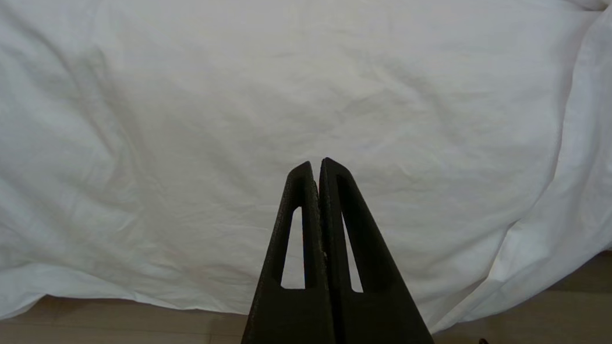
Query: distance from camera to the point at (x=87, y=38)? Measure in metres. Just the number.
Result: 0.378
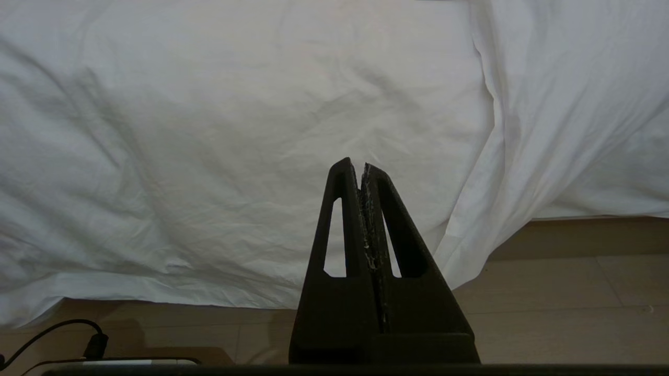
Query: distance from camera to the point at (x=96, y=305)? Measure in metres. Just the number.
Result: 0.797
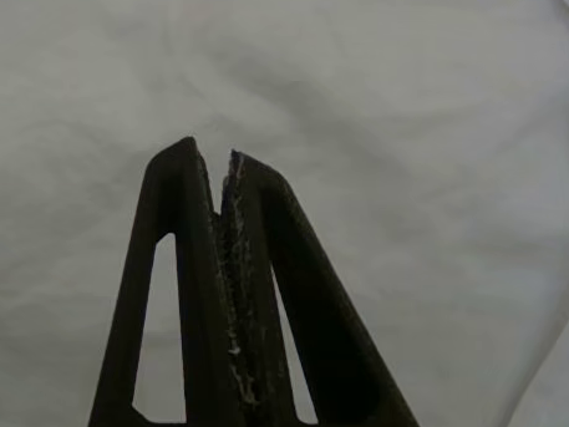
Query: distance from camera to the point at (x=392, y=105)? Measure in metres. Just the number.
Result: 0.322
